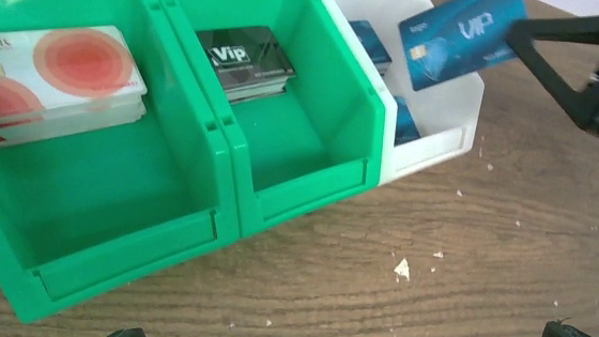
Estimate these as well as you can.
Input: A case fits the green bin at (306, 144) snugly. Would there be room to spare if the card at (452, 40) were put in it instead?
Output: Yes.
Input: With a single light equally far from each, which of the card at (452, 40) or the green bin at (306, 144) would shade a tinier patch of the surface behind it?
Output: The card.
